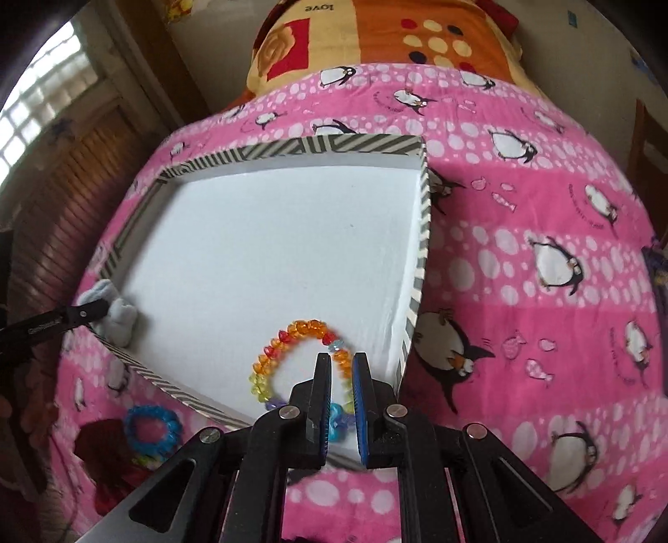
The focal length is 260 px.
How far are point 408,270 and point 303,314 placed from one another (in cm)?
7.4

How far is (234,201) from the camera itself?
0.23m

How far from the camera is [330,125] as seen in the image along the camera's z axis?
0.24m

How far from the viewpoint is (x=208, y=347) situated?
6.68 inches

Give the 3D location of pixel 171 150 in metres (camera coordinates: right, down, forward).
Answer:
(-0.297, -0.265, 0.341)

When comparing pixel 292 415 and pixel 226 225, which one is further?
pixel 226 225

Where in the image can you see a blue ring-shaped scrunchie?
[153,430]

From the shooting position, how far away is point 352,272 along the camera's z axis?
171 mm

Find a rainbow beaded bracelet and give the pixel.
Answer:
[292,334]

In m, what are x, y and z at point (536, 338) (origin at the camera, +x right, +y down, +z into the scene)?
(0.128, 0.027, 0.126)

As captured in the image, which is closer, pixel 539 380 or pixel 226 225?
pixel 539 380

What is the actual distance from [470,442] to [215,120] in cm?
52.0

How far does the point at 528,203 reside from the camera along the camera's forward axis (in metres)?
0.17

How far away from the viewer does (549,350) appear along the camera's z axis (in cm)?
12.0

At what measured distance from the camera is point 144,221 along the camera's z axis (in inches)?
10.32

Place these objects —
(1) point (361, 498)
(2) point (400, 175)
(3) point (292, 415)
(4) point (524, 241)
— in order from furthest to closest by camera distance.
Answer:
(2) point (400, 175), (4) point (524, 241), (1) point (361, 498), (3) point (292, 415)

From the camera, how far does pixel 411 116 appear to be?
223 millimetres

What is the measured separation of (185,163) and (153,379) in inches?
10.07

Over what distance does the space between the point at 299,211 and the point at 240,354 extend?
0.12 metres
